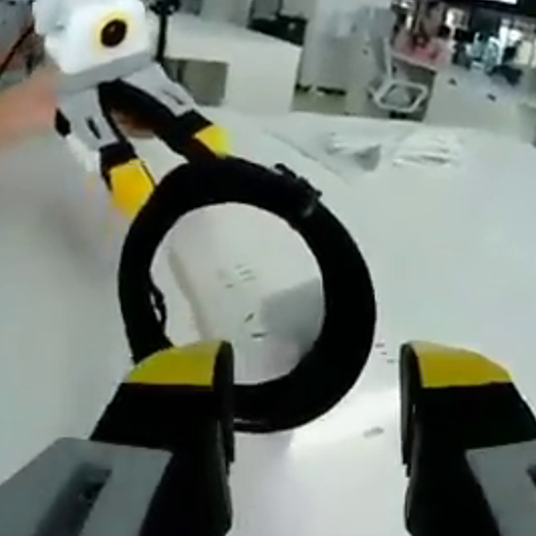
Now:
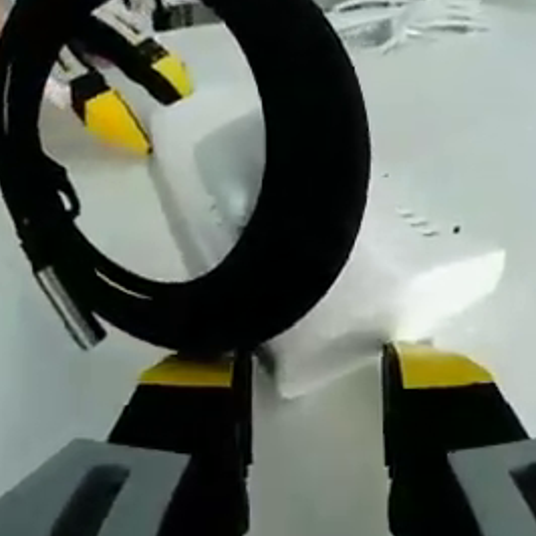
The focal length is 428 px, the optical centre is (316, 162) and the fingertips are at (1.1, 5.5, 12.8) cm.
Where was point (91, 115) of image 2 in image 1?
[116, 184]
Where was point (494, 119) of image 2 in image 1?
[456, 263]
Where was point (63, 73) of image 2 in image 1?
[94, 139]
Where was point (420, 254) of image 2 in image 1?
[387, 382]
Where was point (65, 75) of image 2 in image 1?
[96, 141]
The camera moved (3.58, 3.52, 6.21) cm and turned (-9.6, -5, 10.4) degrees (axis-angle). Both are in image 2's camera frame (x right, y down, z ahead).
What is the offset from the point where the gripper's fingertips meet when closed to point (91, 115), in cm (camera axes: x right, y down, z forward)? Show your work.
In image 1: (116, 184)
Lens distortion: too large to triangulate
Estimated depth ≈ 24.3 cm
Right of the camera ≈ -14.2 cm
Down from the camera ≈ -2.9 cm
From the fingertips = (right, down, depth) - fingertips = (-14.2, -2.9, 24.3) - (1.1, 5.5, 12.8) = (-15.3, -8.4, 11.5) cm
Between the fingers? no
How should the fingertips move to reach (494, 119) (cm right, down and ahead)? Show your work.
In image 1: (456, 263)
Lens distortion: too large to triangulate
Estimated depth ≈ 31.4 cm
Right of the camera ≈ 14.0 cm
Down from the camera ≈ -3.3 cm
From the fingertips = (right, down, depth) - fingertips = (14.0, -3.3, 31.4) - (1.1, 5.5, 12.8) = (12.9, -8.8, 18.6) cm
Between the fingers? no
